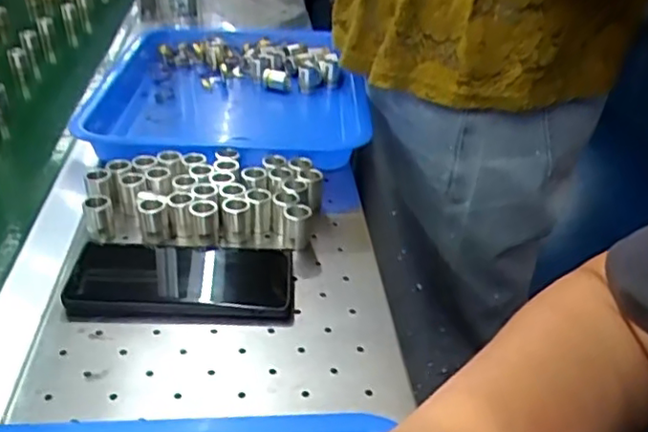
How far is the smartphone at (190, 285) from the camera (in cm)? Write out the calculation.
Edges: (67, 279), (294, 282)
Actual size parallel to the image plane ≈ 17.4 cm
Apparent size = √((294 − 67)² + (282 − 279)²) = 227 px
Focal length ≈ 630 px
Depth = focal length × actual size / apparent size = 630 × 17.4 / 227 = 48.3 cm
